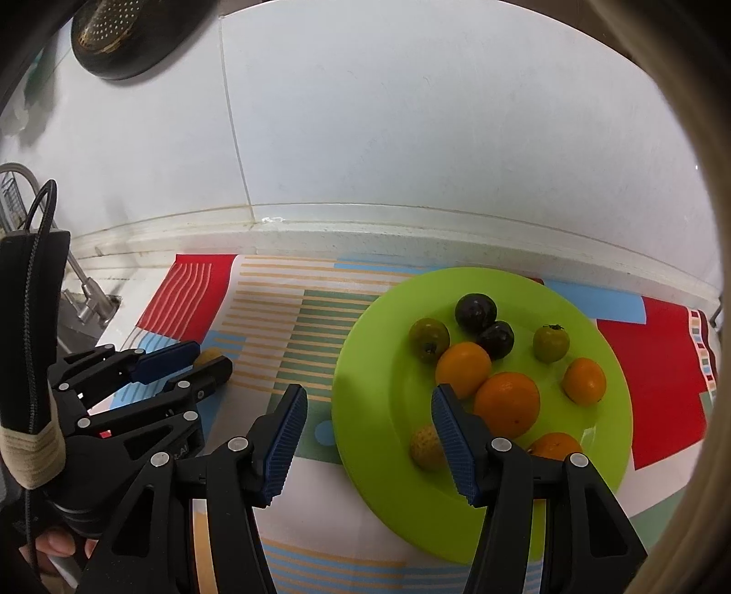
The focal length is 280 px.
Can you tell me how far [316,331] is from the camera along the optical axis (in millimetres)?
208

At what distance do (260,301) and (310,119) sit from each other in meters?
0.153

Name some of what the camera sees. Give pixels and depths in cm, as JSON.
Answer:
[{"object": "green plate", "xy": [389, 412], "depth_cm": 15.6}]

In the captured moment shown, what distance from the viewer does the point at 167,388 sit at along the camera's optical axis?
4.68 inches

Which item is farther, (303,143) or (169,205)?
(169,205)

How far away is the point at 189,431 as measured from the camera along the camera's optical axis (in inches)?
3.70

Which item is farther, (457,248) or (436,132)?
(457,248)

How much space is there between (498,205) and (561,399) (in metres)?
0.159

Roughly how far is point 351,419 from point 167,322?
192mm

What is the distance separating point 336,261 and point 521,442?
0.201m

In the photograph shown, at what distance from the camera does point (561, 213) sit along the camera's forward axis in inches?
7.60

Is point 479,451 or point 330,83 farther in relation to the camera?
point 330,83

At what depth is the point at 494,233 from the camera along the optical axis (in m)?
0.218

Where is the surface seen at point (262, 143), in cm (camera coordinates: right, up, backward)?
(-8.6, 13.7, -18.4)

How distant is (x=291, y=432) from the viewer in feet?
0.296

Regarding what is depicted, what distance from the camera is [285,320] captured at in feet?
0.705

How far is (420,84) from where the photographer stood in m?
0.140

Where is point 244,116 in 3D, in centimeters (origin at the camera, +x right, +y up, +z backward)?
(-9.9, 15.6, -16.4)
